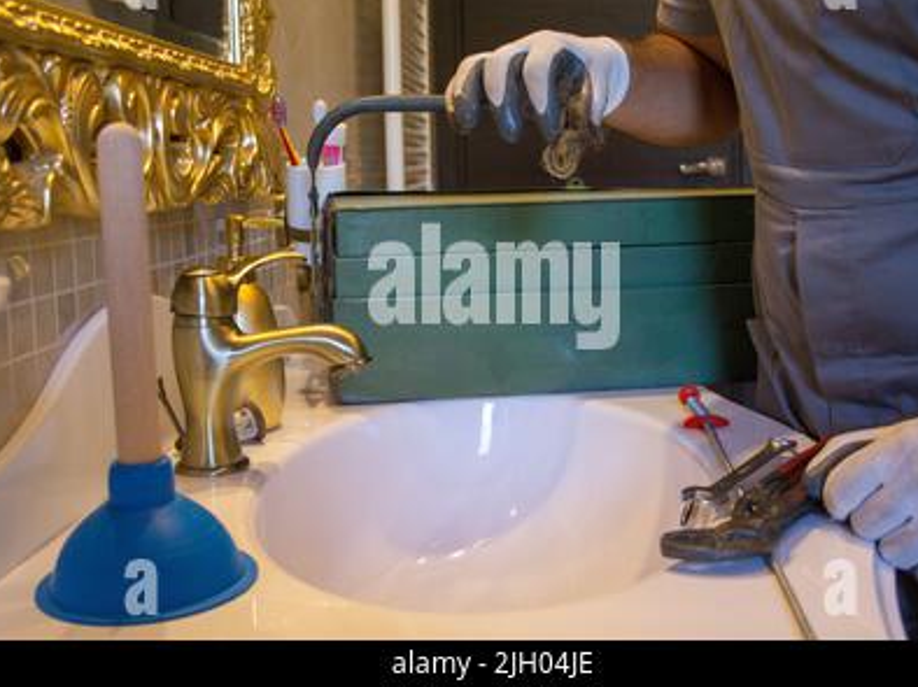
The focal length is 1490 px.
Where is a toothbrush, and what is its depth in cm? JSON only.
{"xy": [283, 131], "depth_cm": 152.6}
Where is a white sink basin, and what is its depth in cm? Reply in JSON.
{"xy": [478, 506], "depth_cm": 137.8}
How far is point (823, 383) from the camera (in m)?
1.235
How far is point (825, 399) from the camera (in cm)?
124.4
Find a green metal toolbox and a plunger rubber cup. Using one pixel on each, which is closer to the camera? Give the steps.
Green metal toolbox: at (541, 289), depth ~ 138.9 cm
Plunger rubber cup: at (145, 557), depth ~ 92.1 cm
Depths: 92.1 < 138.9
Closer: plunger rubber cup
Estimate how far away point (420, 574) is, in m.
1.292
